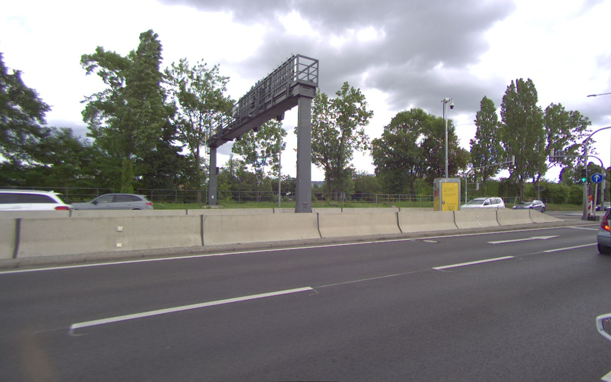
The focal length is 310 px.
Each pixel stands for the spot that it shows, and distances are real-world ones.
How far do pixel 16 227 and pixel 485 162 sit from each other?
5061cm

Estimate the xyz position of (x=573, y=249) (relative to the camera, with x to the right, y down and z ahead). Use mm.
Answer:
(7560, 1523, 8911)

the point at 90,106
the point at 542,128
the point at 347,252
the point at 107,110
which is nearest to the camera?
the point at 347,252

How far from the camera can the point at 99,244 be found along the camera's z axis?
6.79 metres

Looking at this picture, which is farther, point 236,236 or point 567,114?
point 567,114

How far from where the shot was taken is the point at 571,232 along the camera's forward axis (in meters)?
12.9

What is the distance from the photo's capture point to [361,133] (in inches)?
1679

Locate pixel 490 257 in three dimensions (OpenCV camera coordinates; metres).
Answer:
(4.39, 1.48, 7.54)

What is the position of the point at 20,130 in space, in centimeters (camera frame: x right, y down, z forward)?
(-2562, -535, 2797)

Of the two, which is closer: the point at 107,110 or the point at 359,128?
the point at 107,110

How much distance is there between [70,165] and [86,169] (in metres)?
2.57

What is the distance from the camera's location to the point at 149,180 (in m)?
29.2

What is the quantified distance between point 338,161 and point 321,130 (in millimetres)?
4868

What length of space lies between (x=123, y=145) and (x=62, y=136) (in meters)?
9.16

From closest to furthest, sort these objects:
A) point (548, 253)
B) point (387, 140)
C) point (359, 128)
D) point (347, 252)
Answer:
point (347, 252) < point (548, 253) < point (359, 128) < point (387, 140)

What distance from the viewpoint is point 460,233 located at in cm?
1189

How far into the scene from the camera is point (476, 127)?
155ft

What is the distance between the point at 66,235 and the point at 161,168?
2455 centimetres

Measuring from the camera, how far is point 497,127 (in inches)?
1825

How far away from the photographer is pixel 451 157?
48.1m

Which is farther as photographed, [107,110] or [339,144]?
[339,144]

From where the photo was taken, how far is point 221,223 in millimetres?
8221

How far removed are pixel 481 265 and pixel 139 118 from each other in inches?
940
